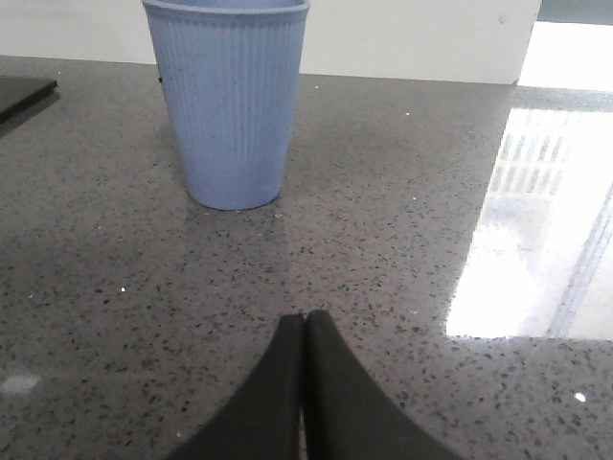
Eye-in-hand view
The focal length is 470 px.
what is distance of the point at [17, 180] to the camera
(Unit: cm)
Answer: 28.8 centimetres
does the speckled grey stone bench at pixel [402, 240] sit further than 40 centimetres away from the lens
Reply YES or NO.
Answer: NO
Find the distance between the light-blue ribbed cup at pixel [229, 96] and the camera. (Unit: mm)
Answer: 226 millimetres
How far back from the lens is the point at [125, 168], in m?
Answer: 0.310 metres
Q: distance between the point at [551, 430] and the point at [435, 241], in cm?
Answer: 11.3 centimetres
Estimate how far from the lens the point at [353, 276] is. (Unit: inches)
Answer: 8.9 inches
